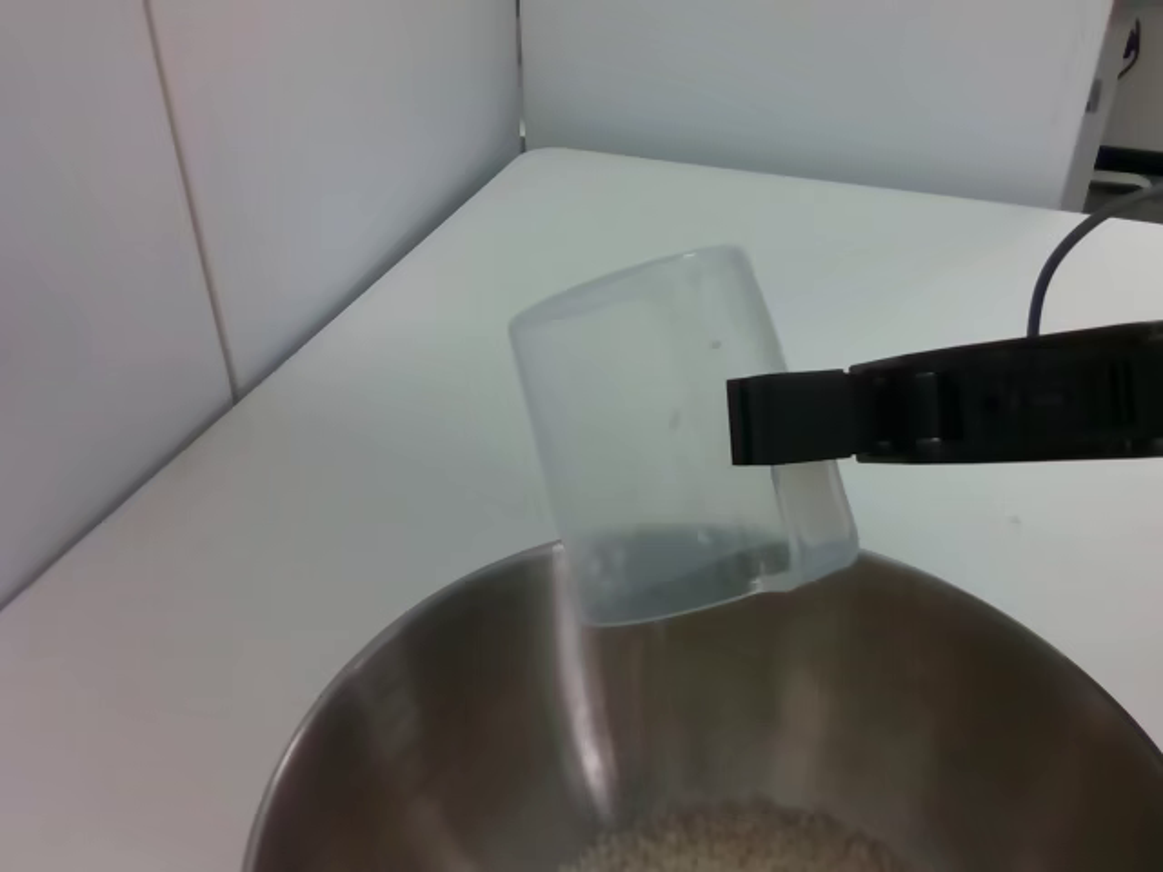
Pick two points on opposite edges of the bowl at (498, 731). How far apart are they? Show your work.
True size ~ 20.8 cm
Edges: (311, 708), (1120, 708)
Apparent size = 1120 - 311 = 809 px
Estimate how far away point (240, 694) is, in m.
0.409
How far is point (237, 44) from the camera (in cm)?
51.0
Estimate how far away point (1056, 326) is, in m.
0.603
